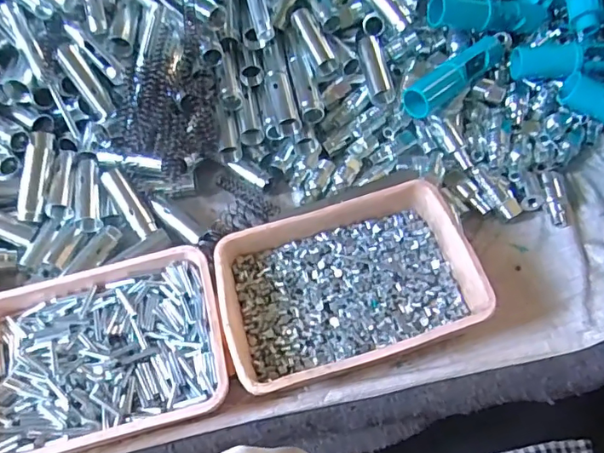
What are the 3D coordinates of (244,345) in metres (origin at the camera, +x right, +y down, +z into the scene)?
(-0.045, 0.093, 0.399)

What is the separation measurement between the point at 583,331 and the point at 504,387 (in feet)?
0.261

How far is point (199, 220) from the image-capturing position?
49.4cm

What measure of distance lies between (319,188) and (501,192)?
16.7cm

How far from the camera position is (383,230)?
461 millimetres

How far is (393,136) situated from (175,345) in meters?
0.286

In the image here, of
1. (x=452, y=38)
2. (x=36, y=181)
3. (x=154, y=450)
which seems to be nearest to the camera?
(x=154, y=450)

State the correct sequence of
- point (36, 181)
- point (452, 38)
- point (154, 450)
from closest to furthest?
point (154, 450), point (36, 181), point (452, 38)

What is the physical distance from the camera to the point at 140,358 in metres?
0.411

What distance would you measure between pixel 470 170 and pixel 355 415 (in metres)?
0.246

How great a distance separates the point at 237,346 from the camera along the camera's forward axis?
38.5 centimetres

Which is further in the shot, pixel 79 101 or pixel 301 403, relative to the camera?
pixel 79 101

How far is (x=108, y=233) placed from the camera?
0.470 meters

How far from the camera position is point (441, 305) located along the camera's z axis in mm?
421

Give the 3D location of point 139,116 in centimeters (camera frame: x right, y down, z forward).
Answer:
(-15.3, -10.4, 47.9)

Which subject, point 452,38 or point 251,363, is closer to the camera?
point 251,363

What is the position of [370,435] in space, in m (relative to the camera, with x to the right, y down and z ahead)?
(0.056, 0.172, 0.419)

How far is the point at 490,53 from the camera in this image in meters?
0.503

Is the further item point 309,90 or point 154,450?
point 309,90

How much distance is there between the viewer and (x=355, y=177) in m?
0.492

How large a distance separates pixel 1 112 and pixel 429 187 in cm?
41.5

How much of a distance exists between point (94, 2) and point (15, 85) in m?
0.109

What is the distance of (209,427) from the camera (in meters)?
0.389
